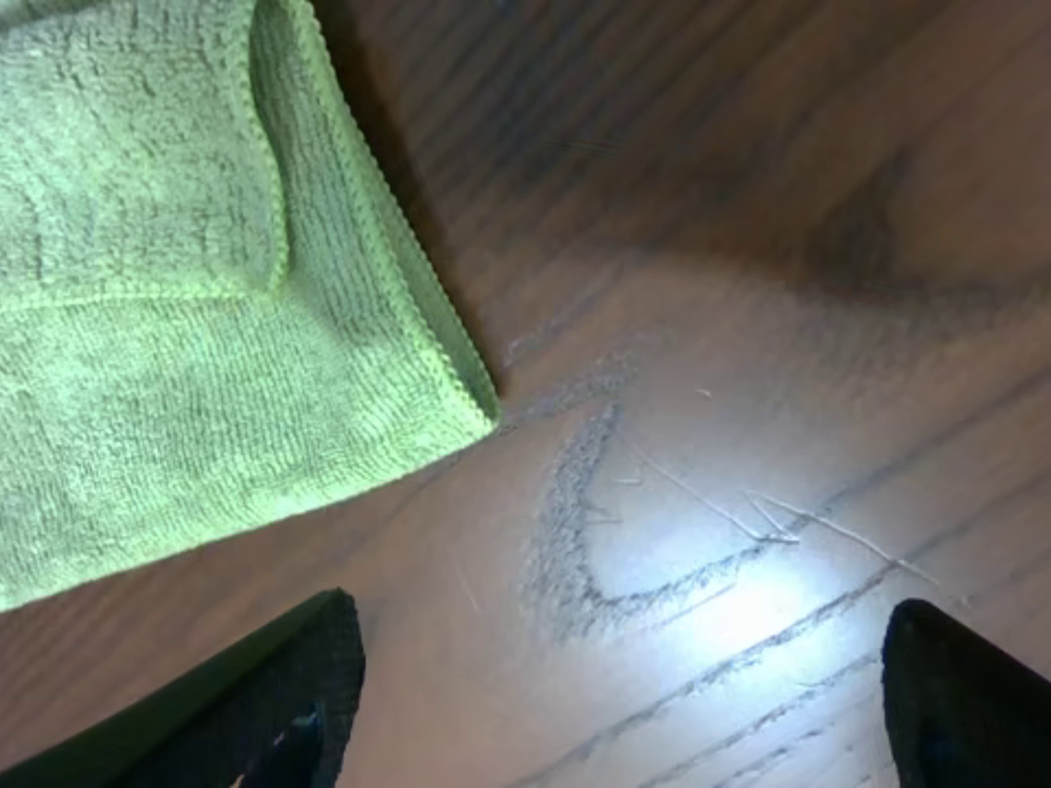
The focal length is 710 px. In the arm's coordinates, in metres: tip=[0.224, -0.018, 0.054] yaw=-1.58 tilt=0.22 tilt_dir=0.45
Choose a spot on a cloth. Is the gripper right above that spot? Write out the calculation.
Cloth: at (202, 364)
Where the gripper would land: (648, 476)
Gap right in the image ≈ -0.101 m
Gap up in the image ≈ 0.025 m
Image right, in the arm's axes = (cos(yaw), sin(yaw)) = (cos(-1.58), sin(-1.58)) = (-0.009, -1.000)
Image up, in the arm's axes = (-sin(yaw), cos(yaw)) = (1.000, -0.009)
Move = gap right * image right + gap up * image up = -0.101 * (-0.009, -1.000) + 0.025 * (1.000, -0.009) = (0.026, 0.101) m
Target = tip + move = (0.224, -0.018) + (0.026, 0.101) = (0.250, 0.083) m
Distance to move = sqrt(0.026^2 + 0.101^2) = 0.104 m
Lined up (within 0.02 m)? 0.104 >= 0.02, so no
